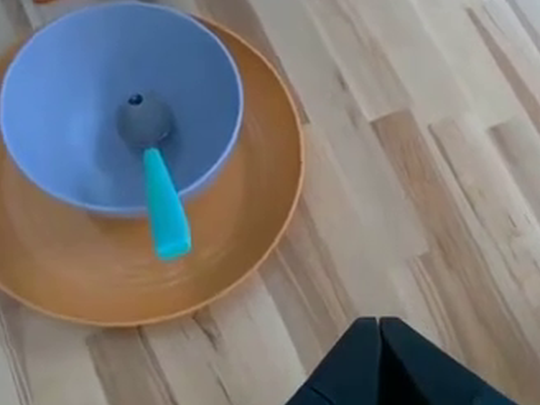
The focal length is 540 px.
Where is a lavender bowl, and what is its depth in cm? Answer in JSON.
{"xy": [127, 48], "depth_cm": 37.7}
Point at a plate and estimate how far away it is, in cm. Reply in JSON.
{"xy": [68, 257], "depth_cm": 38.4}
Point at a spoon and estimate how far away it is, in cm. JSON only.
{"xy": [145, 114], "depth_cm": 39.3}
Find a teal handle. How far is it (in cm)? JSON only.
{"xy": [170, 229], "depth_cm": 28.4}
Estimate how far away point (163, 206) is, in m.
0.299
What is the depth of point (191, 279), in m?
0.383
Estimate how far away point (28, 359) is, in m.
0.365
